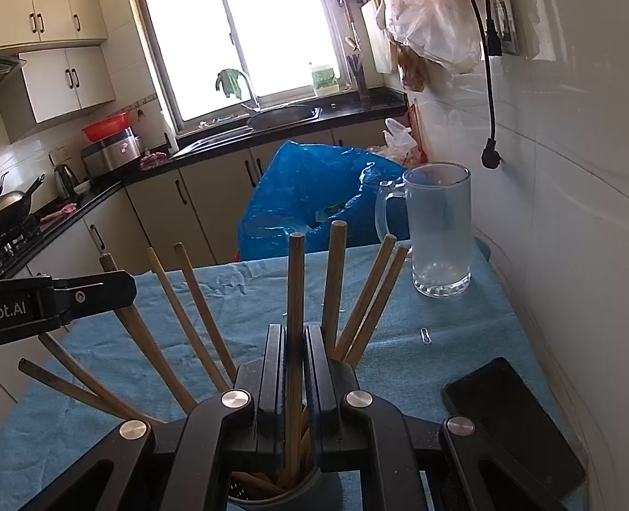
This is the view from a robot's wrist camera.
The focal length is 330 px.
1. What depth would a depth sensor at the camera report for the grey cup near (x=290, y=500)?
A) 3 cm B) 14 cm C) 7 cm D) 2 cm
B
2. How far is the upright chopstick near (x=295, y=275) from me, looking through this camera?
A) 7 cm B) 18 cm C) 28 cm D) 11 cm
D
3. Compare the depth of the paperclip near (x=426, y=336) and the black phone near (x=509, y=419). Which is farther?
A) the black phone B) the paperclip
B
